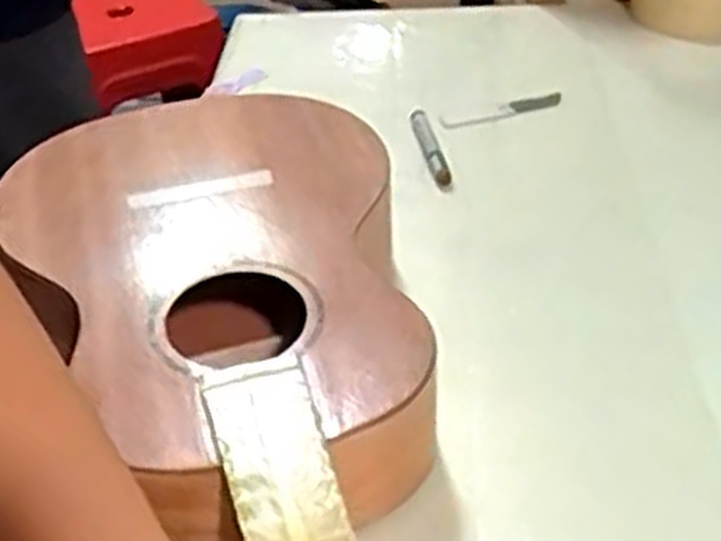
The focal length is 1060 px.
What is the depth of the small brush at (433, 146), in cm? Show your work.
Edge pixels: (414, 110), (448, 191)
Actual span across the line of sight ~ 6.4 cm
Span in pixels = sqrt((448 - 414)**2 + (191 - 110)**2) = 88 px
Depth = focal length * actual span / span in pixels = 1060 * 6.4 / 88 = 77.1 cm
